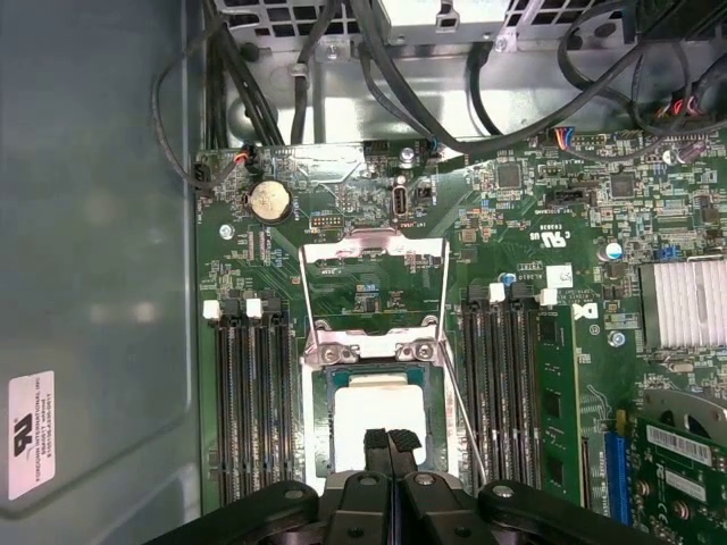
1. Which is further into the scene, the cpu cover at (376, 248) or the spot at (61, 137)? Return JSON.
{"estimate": "cpu cover at (376, 248)"}
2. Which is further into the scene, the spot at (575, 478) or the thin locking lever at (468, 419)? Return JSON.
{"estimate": "thin locking lever at (468, 419)"}
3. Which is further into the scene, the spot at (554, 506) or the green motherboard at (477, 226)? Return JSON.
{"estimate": "green motherboard at (477, 226)"}
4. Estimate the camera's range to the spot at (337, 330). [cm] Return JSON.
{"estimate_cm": 22.7}
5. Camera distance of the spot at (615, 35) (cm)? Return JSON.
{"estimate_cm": 25.1}
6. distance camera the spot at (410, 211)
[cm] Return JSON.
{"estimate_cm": 23.1}
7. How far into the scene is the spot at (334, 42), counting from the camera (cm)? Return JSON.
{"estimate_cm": 24.7}
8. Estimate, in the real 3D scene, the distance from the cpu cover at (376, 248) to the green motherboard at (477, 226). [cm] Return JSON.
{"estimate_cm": 5.3}
